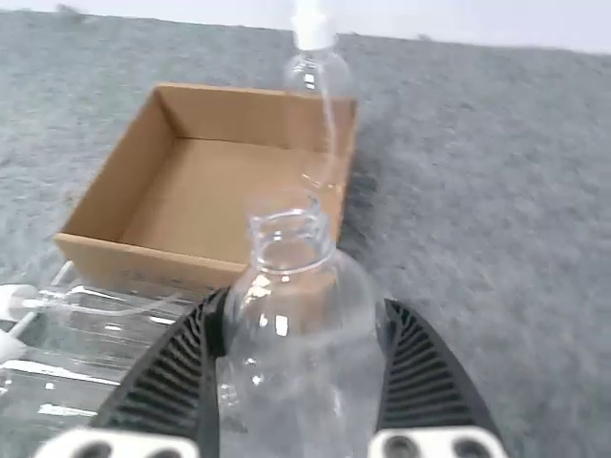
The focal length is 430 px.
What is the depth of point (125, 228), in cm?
32.0
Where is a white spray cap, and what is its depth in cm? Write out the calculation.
Location: (312, 24)
Edge pixels: (293, 25), (332, 25)
Apparent size = 332 − 293 = 39 px
True size ≈ 2.2 cm
Depth = focal length × true size ÷ apparent size = 430 × 2.2 ÷ 39 = 24.3 cm
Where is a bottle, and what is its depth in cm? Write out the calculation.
Location: (319, 88)
Edge pixels: (287, 95), (353, 91)
Apparent size = √((353 − 287)² + (95 − 91)²) = 66 px
True size ≈ 4.4 cm
Depth = focal length × true size ÷ apparent size = 430 × 4.4 ÷ 66 = 28.7 cm
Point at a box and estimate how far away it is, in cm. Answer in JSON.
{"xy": [159, 218], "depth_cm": 32.9}
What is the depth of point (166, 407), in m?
0.087
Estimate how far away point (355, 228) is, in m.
0.315
